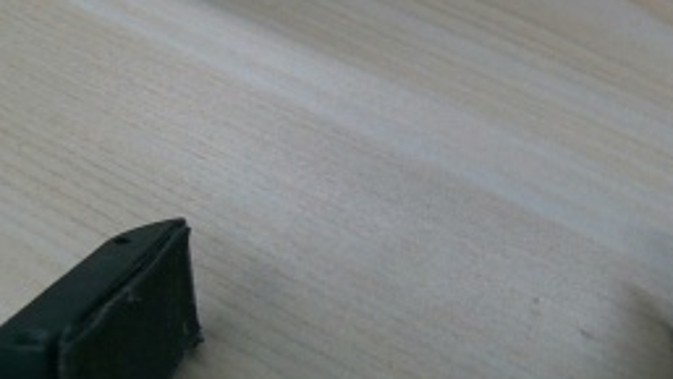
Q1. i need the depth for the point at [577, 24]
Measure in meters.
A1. Roughly 0.135 meters.

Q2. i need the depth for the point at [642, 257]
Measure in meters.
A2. Roughly 0.104 meters.

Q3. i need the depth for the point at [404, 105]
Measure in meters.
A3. Roughly 0.125 meters.

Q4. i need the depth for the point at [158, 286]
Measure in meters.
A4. Roughly 0.078 meters.

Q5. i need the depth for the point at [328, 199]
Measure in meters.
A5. Roughly 0.114 meters.

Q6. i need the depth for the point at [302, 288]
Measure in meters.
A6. Roughly 0.105 meters.

